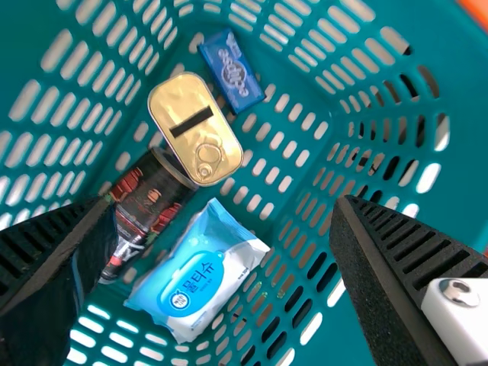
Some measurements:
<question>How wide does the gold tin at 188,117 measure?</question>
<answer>About 2 in</answer>
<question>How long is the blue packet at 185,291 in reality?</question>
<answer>About 5 in</answer>
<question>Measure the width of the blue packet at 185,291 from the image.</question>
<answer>About 3 in</answer>
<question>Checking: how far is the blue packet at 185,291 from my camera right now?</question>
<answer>About 11 in</answer>
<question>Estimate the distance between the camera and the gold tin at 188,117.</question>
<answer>About 11 in</answer>
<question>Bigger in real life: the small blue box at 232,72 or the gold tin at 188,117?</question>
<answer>The gold tin</answer>
